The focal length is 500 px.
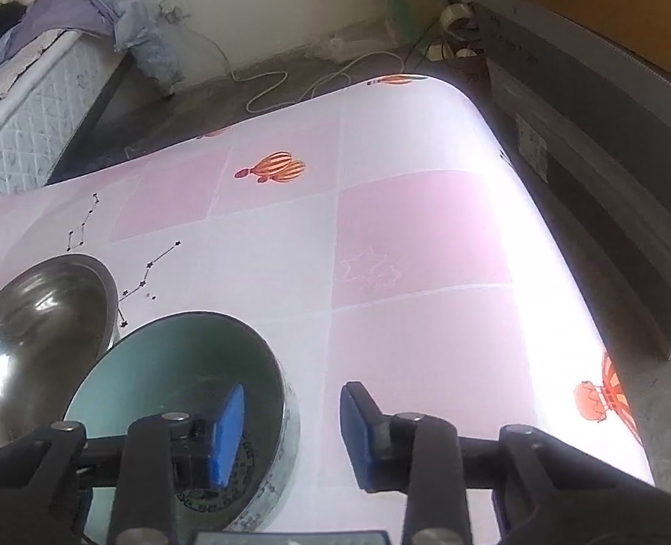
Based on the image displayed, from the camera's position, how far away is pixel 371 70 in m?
1.375

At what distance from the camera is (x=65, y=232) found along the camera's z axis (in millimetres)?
430

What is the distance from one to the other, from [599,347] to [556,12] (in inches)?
20.22

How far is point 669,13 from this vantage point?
0.367 metres

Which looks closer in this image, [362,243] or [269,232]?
[362,243]

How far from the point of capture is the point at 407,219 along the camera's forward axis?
0.976 ft

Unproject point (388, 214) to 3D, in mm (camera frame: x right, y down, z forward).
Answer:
(32, -35, 304)

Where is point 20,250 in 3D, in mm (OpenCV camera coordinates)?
(-319, -23, 442)

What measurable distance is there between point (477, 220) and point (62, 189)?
0.455 metres

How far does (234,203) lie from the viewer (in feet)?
1.191

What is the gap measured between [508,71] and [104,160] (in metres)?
1.284

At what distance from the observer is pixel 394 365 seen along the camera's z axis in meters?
0.238

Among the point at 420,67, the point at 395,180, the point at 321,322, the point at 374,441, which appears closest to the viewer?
the point at 374,441

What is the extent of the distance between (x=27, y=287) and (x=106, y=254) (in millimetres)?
80

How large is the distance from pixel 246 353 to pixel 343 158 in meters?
0.212

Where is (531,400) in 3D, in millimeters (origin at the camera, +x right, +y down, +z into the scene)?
(87, 55, 205)

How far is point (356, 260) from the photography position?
0.289m

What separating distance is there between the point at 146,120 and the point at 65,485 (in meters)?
1.805

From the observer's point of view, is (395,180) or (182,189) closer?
(395,180)

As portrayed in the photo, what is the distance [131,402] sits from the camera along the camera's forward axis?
188 millimetres

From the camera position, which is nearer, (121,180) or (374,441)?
(374,441)

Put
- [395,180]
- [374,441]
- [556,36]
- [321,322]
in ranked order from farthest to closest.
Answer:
1. [556,36]
2. [395,180]
3. [321,322]
4. [374,441]

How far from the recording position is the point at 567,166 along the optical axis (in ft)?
2.373
